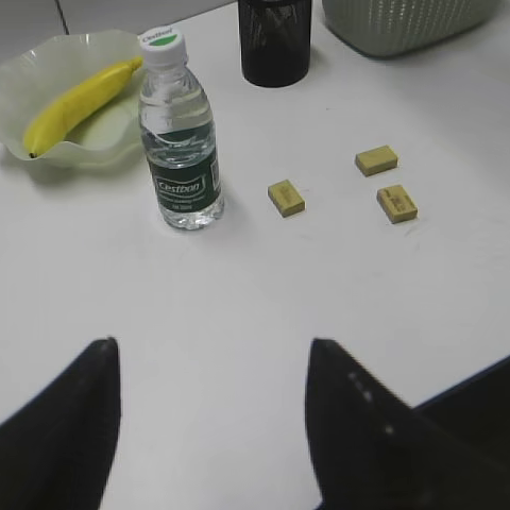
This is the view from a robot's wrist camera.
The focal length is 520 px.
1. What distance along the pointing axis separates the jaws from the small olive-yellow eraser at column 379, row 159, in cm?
37.4cm in the pointing direction.
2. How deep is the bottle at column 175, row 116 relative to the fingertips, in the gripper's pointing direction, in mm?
Estimated 287mm.
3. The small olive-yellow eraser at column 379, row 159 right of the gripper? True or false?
true
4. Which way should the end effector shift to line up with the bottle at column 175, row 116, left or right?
Hmm, left.
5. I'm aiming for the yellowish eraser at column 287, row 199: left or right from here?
Right, no doubt.
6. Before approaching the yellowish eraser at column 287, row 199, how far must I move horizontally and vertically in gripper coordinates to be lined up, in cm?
It's 7.3cm right and 5.9cm down.
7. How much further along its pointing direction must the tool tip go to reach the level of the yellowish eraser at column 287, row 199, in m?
0.344m along the approach axis.
